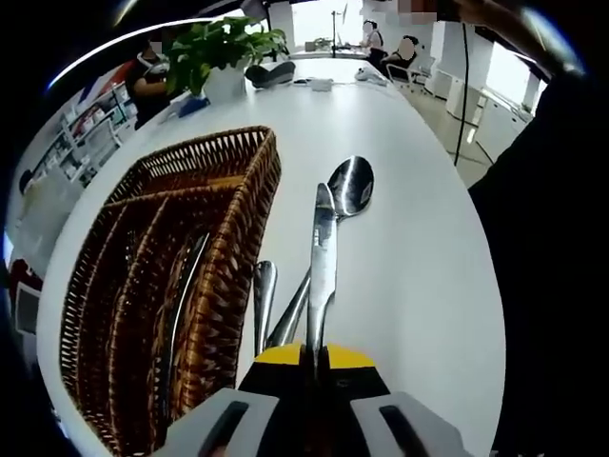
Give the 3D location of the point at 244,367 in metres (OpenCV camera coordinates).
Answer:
(-0.050, 0.085, 0.115)

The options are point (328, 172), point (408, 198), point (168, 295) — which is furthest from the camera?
point (328, 172)

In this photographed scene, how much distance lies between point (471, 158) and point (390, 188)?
2.12m

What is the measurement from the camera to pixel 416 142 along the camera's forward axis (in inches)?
9.91

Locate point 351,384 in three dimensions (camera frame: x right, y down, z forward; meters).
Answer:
(0.014, 0.055, 0.066)

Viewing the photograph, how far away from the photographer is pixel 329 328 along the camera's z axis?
13.0cm

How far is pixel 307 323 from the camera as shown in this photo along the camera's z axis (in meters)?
0.13

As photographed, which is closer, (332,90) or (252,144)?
(252,144)

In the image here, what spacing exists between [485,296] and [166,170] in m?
0.42

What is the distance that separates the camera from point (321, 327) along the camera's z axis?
0.407ft

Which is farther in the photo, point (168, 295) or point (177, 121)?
point (177, 121)

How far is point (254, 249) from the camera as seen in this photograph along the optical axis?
0.15 metres

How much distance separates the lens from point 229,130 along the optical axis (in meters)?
0.19

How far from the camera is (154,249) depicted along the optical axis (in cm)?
12.9

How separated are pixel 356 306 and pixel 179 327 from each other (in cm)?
14.0

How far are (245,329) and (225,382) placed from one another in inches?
1.66

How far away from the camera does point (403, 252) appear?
15.6 cm
